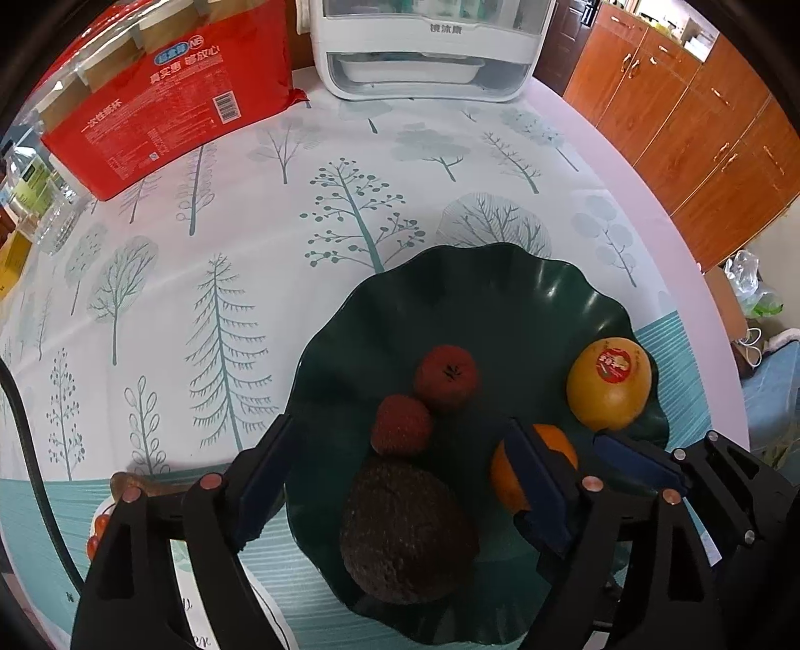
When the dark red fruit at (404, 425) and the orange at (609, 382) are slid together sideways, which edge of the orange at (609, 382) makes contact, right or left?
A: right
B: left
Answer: B
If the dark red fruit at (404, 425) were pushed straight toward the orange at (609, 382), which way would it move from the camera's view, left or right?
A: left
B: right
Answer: B
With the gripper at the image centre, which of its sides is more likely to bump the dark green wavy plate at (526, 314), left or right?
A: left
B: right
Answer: B
